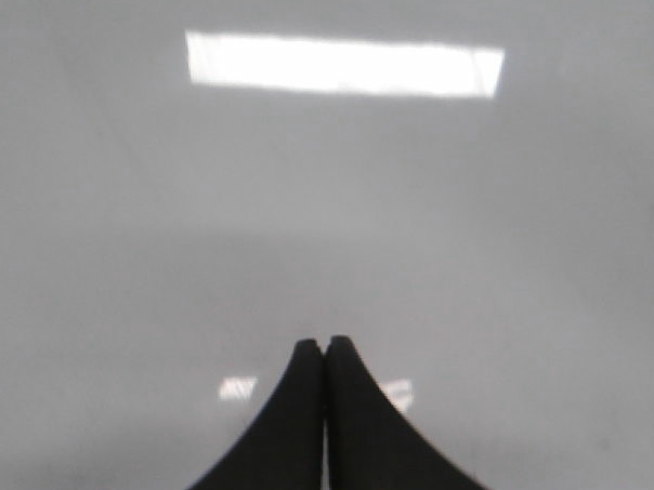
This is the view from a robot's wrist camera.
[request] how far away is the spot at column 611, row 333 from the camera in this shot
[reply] Roughly 6.9 in from the viewpoint.
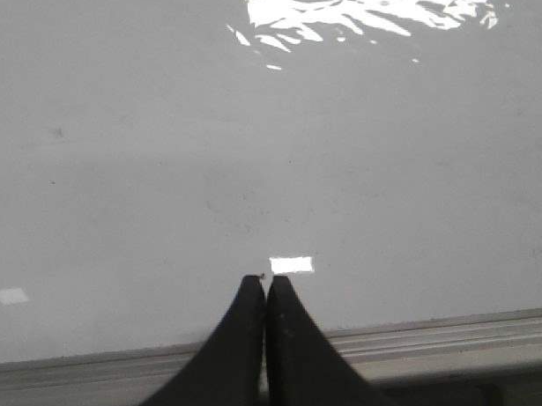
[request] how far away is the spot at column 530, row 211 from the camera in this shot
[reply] Roughly 6.7 in from the viewpoint.
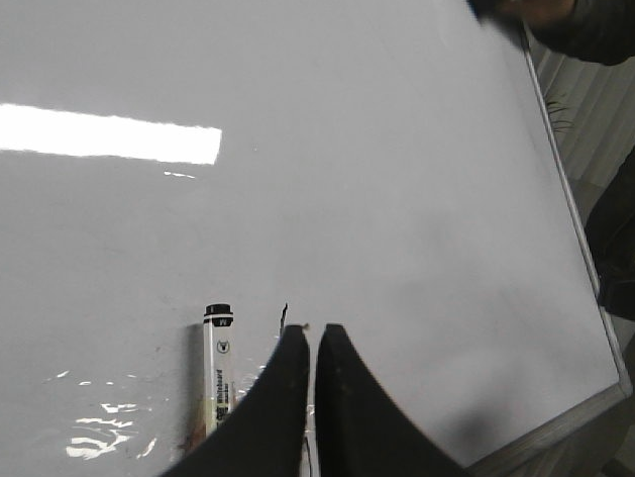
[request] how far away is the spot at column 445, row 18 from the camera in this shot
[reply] Roughly 18.7 in from the viewpoint.
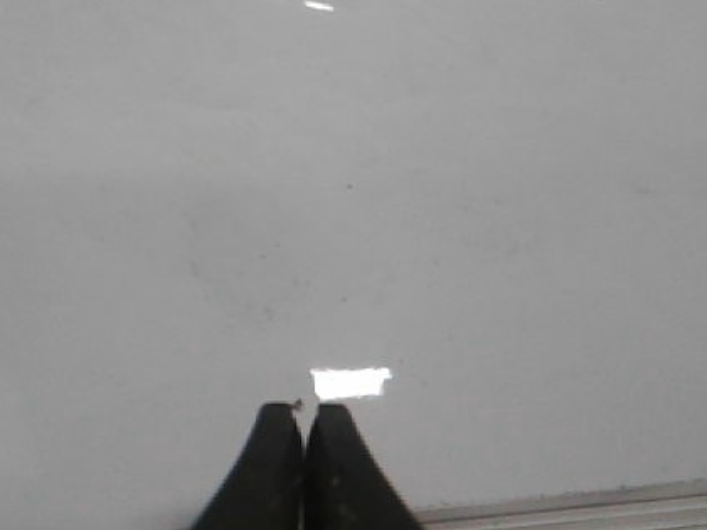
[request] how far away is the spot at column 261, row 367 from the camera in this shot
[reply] Roughly 6.6 in from the viewpoint.
